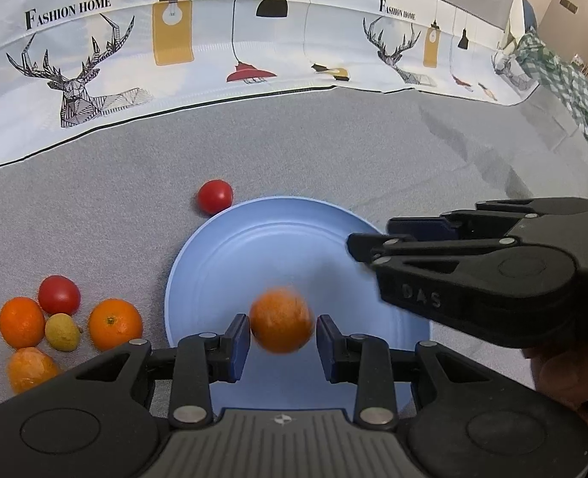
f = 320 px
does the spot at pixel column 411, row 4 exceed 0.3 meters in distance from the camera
Yes

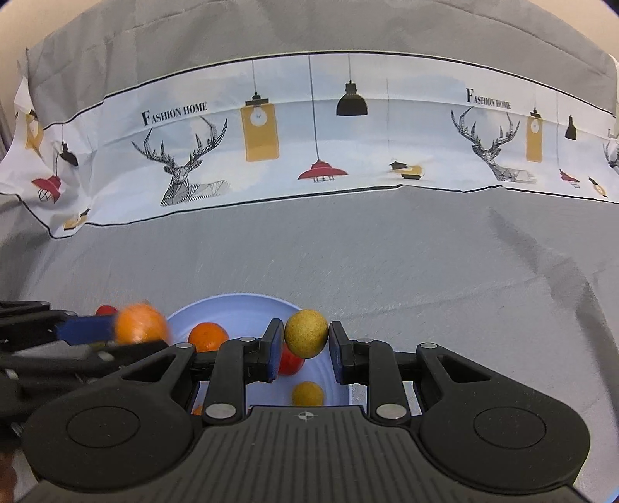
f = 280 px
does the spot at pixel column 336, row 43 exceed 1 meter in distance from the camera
No

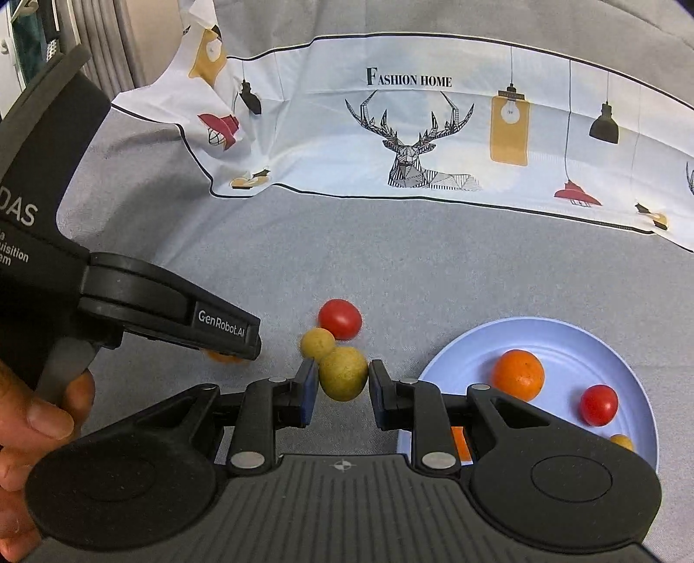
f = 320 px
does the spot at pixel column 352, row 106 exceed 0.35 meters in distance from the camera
Yes

